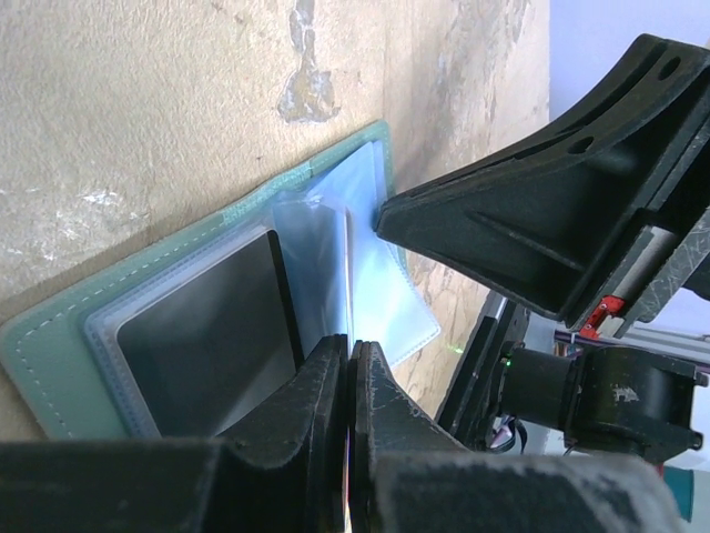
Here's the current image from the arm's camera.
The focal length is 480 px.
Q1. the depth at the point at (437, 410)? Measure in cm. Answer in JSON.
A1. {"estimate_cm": 33.9}

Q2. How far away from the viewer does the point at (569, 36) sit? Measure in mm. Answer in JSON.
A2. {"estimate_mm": 456}

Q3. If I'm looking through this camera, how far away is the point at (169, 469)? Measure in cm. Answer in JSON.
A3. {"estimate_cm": 3.2}

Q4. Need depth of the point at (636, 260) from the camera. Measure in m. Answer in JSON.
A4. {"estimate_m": 0.160}

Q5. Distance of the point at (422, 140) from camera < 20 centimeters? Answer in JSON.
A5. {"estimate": false}

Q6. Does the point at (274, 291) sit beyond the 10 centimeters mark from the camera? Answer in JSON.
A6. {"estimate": true}

